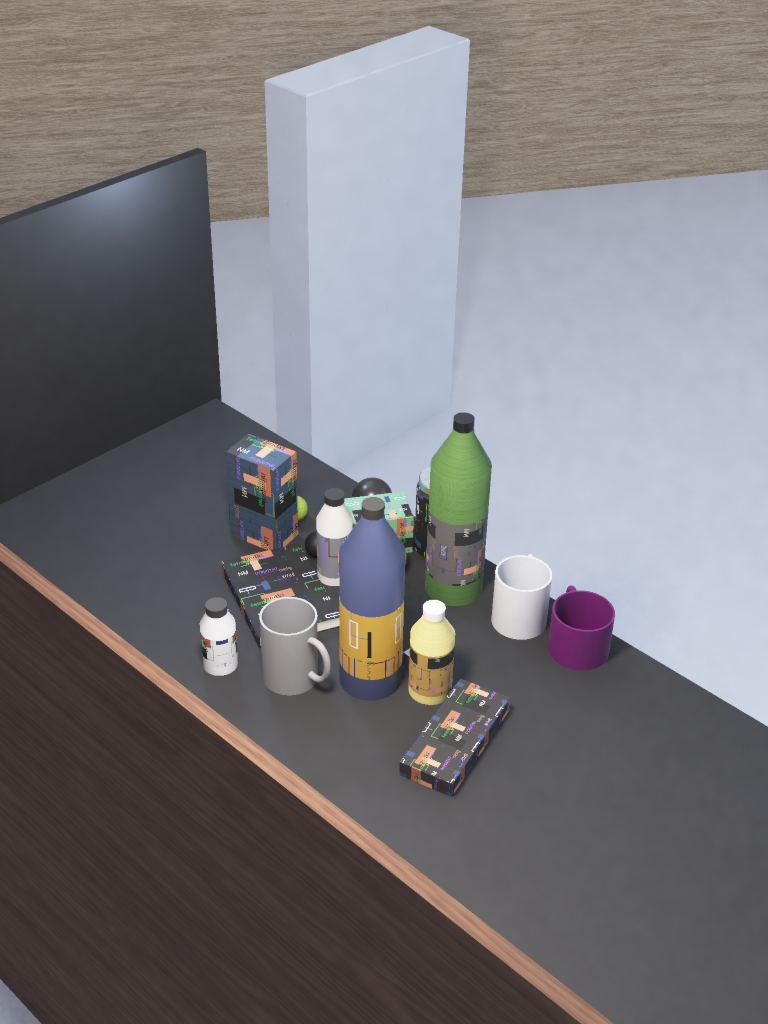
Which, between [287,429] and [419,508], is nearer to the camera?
[419,508]

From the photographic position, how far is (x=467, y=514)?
2009 mm

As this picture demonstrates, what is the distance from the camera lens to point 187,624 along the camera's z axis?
2070 mm

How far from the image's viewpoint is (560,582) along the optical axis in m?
3.535

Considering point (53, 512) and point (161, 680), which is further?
point (53, 512)

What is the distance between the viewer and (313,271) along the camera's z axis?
346.2cm

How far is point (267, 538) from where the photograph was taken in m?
2.196

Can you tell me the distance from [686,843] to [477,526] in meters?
0.540

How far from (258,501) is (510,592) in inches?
16.80

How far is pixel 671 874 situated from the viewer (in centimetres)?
172.1

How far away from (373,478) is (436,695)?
456mm

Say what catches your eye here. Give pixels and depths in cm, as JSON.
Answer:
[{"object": "mug", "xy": [291, 651], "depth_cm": 190.7}, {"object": "box", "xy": [454, 737], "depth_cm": 186.2}]

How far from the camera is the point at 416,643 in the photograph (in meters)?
1.890

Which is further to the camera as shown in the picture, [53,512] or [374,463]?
[374,463]

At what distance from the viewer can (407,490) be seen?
3.836 m

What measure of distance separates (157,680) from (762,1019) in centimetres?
77.5

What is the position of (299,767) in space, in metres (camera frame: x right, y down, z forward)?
(-0.112, 0.338, 1.850)

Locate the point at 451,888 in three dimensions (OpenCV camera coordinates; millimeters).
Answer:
(82, 458, 1699)
